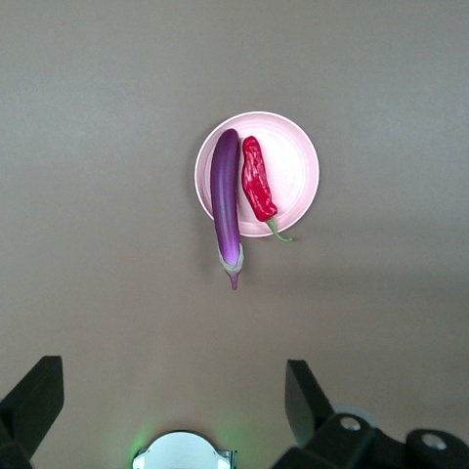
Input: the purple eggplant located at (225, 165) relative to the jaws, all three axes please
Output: Right 0.050 metres, up 0.136 metres, forward 0.421 metres
